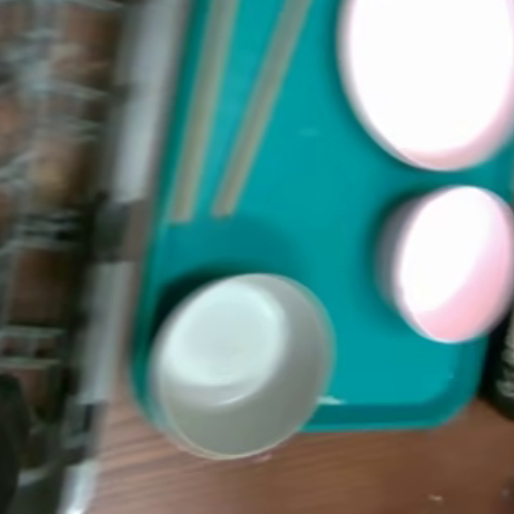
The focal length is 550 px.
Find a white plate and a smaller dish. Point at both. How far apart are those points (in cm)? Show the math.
White plate: pixel (438, 24), depth ≈ 43.6 cm
Smaller dish: pixel (241, 362), depth ≈ 39.3 cm
Offset in the image plane ≈ 29.7 cm
Depth offset = 43.6 − 39.3 = 4.3 cm
Distance = √(offset in the image plane² + depth offset²) = √(29.7² + 4.3²) = 30.0 cm
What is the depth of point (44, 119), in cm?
31.6
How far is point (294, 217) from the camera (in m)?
0.403
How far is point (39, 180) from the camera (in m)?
0.321
